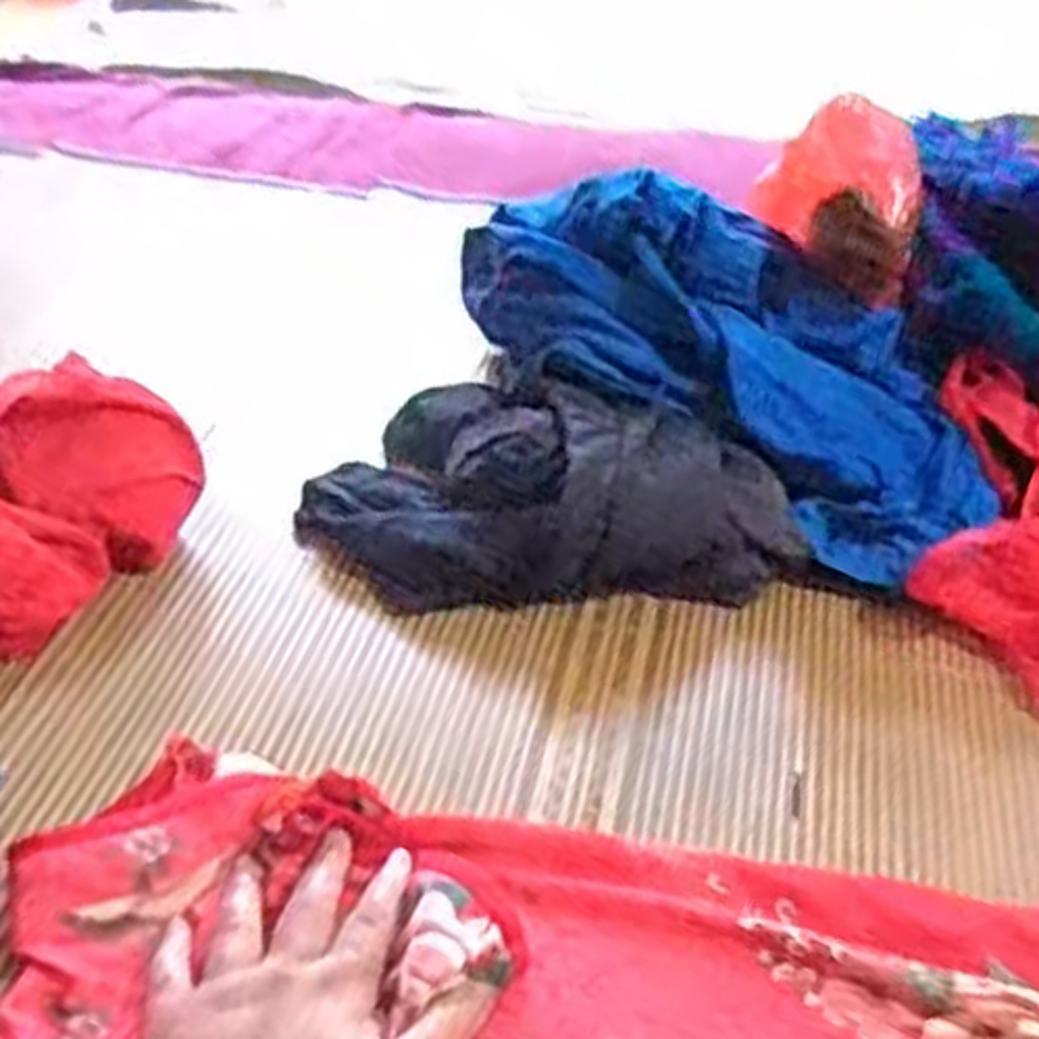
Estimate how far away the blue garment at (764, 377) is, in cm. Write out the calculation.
Opposite edges: (502, 204), (985, 526)
True size ≈ 35.1 cm
Apparent size = √((985 − 502)² + (526 − 204)²) = 580 px
Focal length ≈ 1410 px
Depth = focal length × true size / apparent size = 1410 × 35.1 / 580 = 85.3 cm
